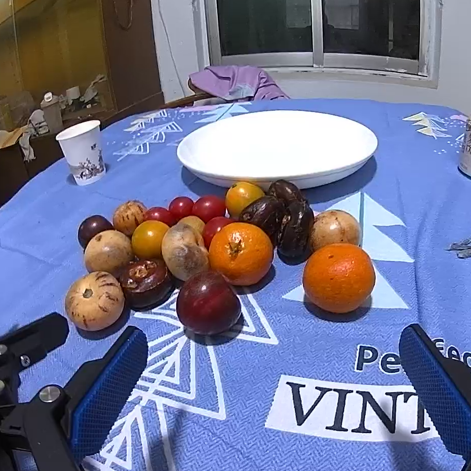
Query: Width of the mandarin at x=338, y=275 greater than 90 millimeters?
A: Yes B: No
Result: B
Query: Which object has the greater depth, the purple cloth or the mandarin at x=338, y=275?
A: the purple cloth B: the mandarin
Result: A
